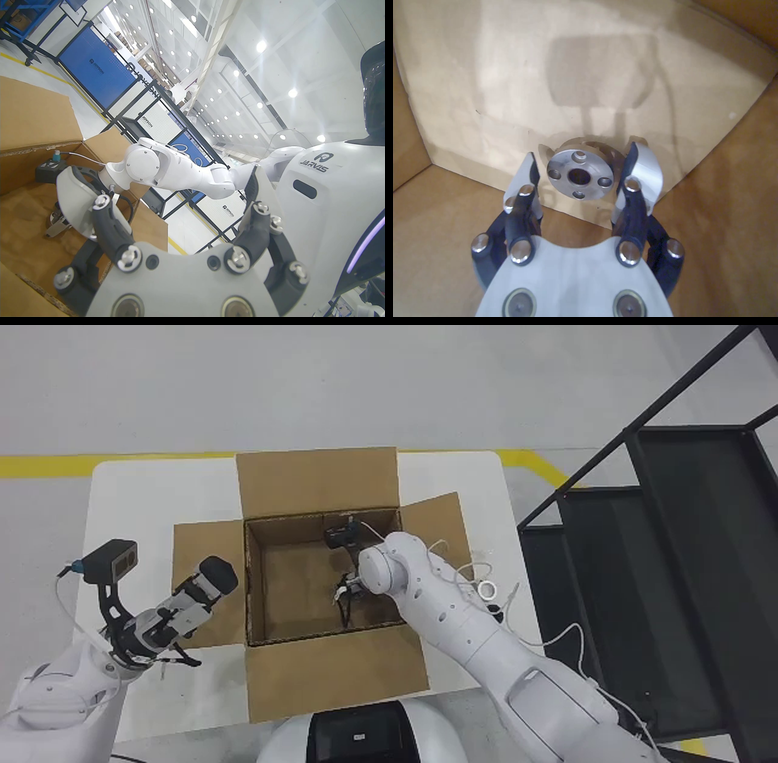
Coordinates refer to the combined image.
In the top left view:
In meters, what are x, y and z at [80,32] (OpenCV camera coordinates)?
(-1.986, -2.474, 2.537)

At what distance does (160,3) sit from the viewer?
4.397 metres

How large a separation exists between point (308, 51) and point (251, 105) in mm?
2660

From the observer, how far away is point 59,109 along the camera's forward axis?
31.7 centimetres

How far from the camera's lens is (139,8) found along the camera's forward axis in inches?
180.90

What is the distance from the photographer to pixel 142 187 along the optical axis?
435 mm

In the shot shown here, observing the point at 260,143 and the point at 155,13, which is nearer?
the point at 155,13

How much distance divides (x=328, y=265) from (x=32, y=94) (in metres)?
0.635

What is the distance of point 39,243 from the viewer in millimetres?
273

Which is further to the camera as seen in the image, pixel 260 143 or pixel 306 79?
pixel 260 143

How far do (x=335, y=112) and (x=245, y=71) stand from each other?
10.345 feet

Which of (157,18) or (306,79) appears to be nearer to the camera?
(306,79)

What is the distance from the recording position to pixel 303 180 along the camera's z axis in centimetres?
31.5

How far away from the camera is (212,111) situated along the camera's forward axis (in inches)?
266.97

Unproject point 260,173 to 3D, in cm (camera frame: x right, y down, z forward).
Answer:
(6.5, 1.1, 12.1)

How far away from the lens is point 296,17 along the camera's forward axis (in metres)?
3.046

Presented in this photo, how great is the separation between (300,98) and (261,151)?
2.805 m
